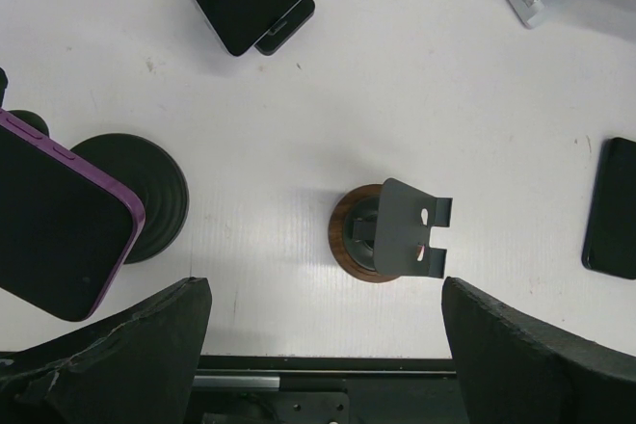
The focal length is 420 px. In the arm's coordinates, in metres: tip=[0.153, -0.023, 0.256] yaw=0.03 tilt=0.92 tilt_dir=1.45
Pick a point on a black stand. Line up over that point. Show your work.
Black stand: pixel (150, 192)
Going straight down, the gripper lands at: (276, 263)
Gap right in the picture: about -0.108 m
Gap up in the picture: about 0.061 m
Picture right, in the arm's axes = (cos(yaw), sin(yaw)) = (cos(0.03), sin(0.03)) = (1.000, 0.030)
Picture up, in the arm's axes = (-sin(yaw), cos(yaw)) = (-0.030, 1.000)
Move = gap right * picture right + gap up * picture up = -0.108 * (1.000, 0.030) + 0.061 * (-0.030, 1.000) = (-0.110, 0.058) m
New position = tip + move = (0.153, -0.023) + (-0.110, 0.058) = (0.043, 0.035) m
Distance to move = sqrt((-0.110)^2 + 0.058^2) = 0.124 m
Lined up before the move (within 0.02 m)? 0.124 >= 0.02, so no
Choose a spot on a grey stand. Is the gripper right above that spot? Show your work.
Grey stand: pixel (408, 227)
Going straight down, the gripper lands at: (276, 263)
Gap right in the picture: about 0.091 m
Gap up in the picture: about 0.029 m
Picture right, in the arm's axes = (cos(yaw), sin(yaw)) = (cos(0.03), sin(0.03)) = (1.000, 0.030)
Picture up, in the arm's axes = (-sin(yaw), cos(yaw)) = (-0.030, 1.000)
Move = gap right * picture right + gap up * picture up = 0.091 * (1.000, 0.030) + 0.029 * (-0.030, 1.000) = (0.090, 0.032) m
New position = tip + move = (0.153, -0.023) + (0.090, 0.032) = (0.243, 0.009) m
Distance to move = sqrt(0.090^2 + 0.032^2) = 0.096 m
Lined up (within 0.02 m)? 0.096 >= 0.02, so no
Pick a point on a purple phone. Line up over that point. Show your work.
Purple phone: pixel (12, 221)
Going straight down, the gripper lands at: (276, 263)
Gap right in the picture: about -0.112 m
Gap up in the picture: about 0.023 m
Picture right, in the arm's axes = (cos(yaw), sin(yaw)) = (cos(0.03), sin(0.03)) = (1.000, 0.030)
Picture up, in the arm's axes = (-sin(yaw), cos(yaw)) = (-0.030, 1.000)
Move = gap right * picture right + gap up * picture up = -0.112 * (1.000, 0.030) + 0.023 * (-0.030, 1.000) = (-0.113, 0.020) m
New position = tip + move = (0.153, -0.023) + (-0.113, 0.020) = (0.040, -0.003) m
Distance to move = sqrt((-0.113)^2 + 0.020^2) = 0.115 m
Lined up before the move (within 0.02 m)? 0.115 >= 0.02, so no
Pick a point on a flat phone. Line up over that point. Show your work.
Flat phone: pixel (622, 221)
Going straight down, the gripper lands at: (276, 263)
Gap right in the picture: about 0.372 m
Gap up in the picture: about 0.045 m
Picture right, in the arm's axes = (cos(yaw), sin(yaw)) = (cos(0.03), sin(0.03)) = (1.000, 0.030)
Picture up, in the arm's axes = (-sin(yaw), cos(yaw)) = (-0.030, 1.000)
Move = gap right * picture right + gap up * picture up = 0.372 * (1.000, 0.030) + 0.045 * (-0.030, 1.000) = (0.371, 0.056) m
New position = tip + move = (0.153, -0.023) + (0.371, 0.056) = (0.524, 0.033) m
Distance to move = sqrt(0.371^2 + 0.056^2) = 0.375 m
Lined up before the move (within 0.02 m)? 0.375 >= 0.02, so no
